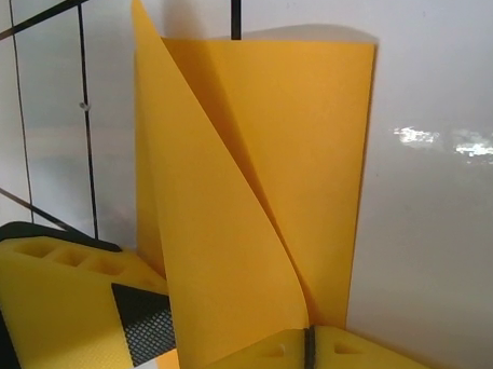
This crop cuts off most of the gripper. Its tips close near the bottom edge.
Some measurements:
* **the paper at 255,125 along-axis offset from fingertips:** 2.7 centimetres
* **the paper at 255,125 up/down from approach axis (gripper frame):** up 4.3 centimetres
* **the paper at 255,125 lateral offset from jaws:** left 1.3 centimetres
